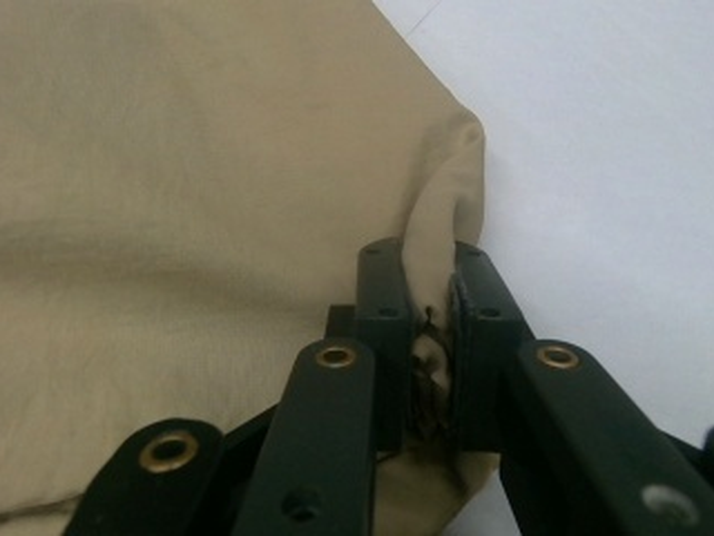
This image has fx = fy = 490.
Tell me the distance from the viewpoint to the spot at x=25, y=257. 11.4 centimetres.
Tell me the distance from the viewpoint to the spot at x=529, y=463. 6.4 centimetres.
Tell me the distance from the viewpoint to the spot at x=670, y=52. 15.8 centimetres.
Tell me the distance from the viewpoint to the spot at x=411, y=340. 7.7 centimetres.
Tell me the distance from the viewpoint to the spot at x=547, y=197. 12.9 centimetres.
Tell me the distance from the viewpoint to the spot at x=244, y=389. 9.7 centimetres.
